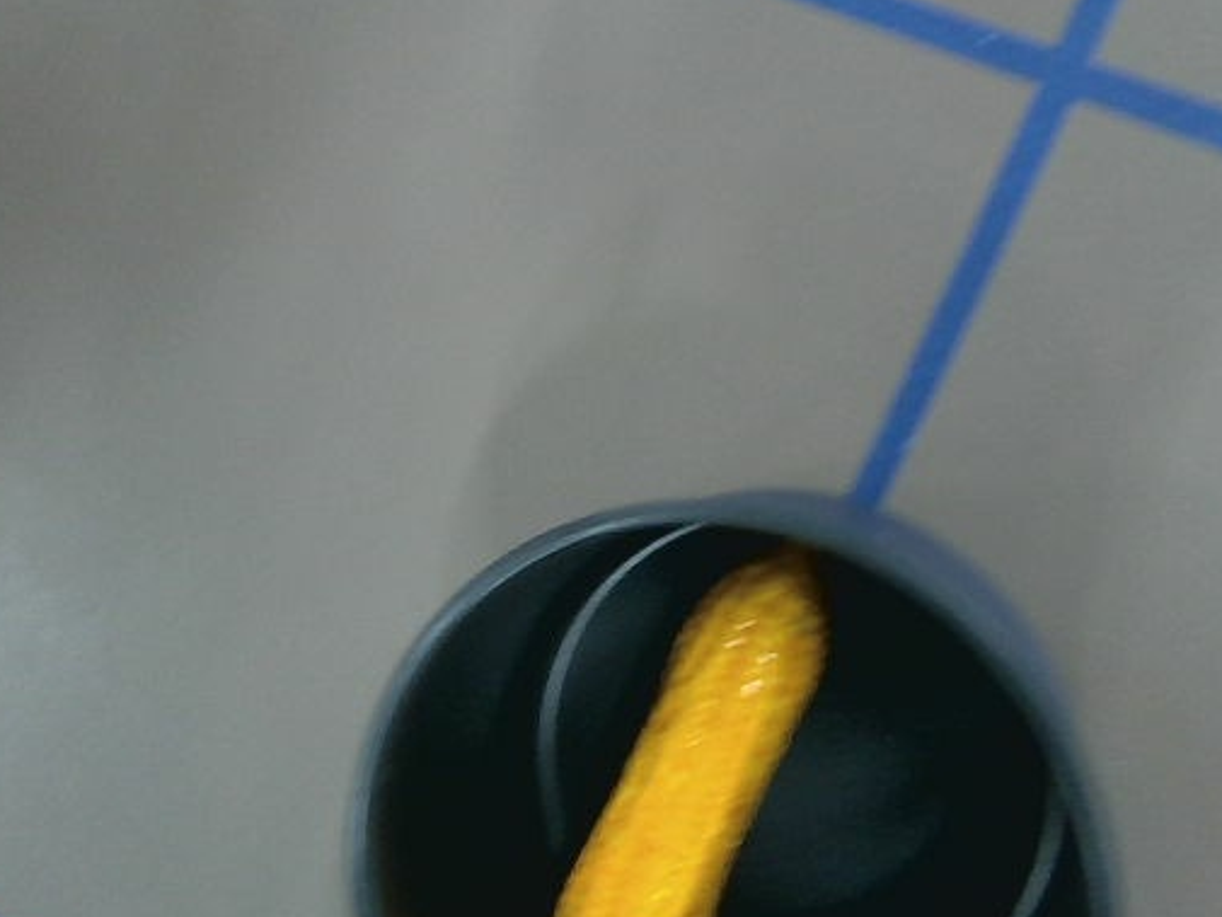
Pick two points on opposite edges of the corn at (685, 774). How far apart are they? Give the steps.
True size ~ 3.5 cm
Edges: (633, 751), (757, 805)
Size in the image = sqrt((757 - 633)**2 + (805 - 751)**2) = 135 px
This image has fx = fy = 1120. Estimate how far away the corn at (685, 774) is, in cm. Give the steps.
Distance from the camera = focal length * true size / size in the image = 1120 * 3.5 / 135 = 29.0 cm
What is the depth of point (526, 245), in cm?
33.5
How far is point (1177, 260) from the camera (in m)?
0.285
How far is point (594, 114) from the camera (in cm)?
32.6
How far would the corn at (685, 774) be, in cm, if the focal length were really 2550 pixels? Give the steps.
Distance from the camera = focal length * true size / size in the image = 2550 * 3.5 / 135 = 66.1 cm
